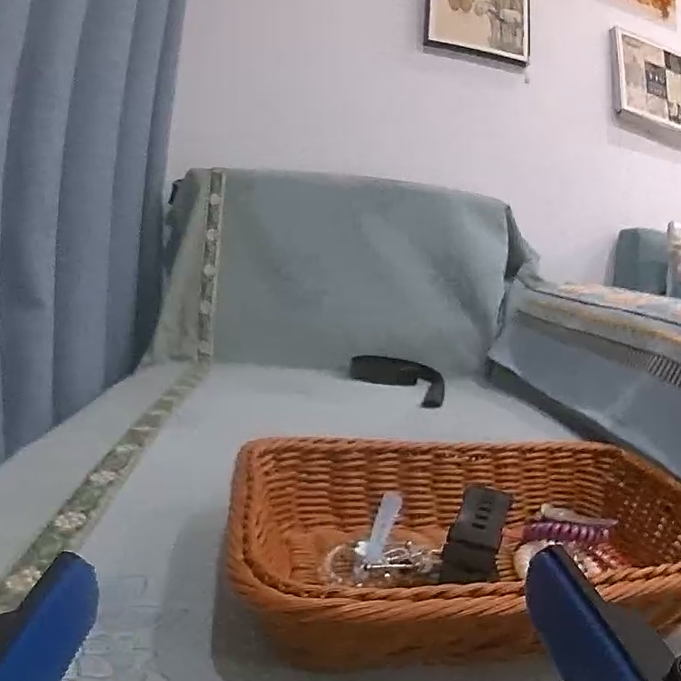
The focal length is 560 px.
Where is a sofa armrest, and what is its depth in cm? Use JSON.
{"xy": [341, 268], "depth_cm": 119.8}
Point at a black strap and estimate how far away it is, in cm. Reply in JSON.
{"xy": [395, 369], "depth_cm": 109.5}
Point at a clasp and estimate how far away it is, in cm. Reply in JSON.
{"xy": [381, 556], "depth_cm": 29.2}
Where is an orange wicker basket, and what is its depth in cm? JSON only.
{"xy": [359, 624], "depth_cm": 19.8}
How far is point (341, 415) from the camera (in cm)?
73.7
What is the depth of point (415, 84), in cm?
127.9
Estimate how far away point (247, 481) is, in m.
0.302
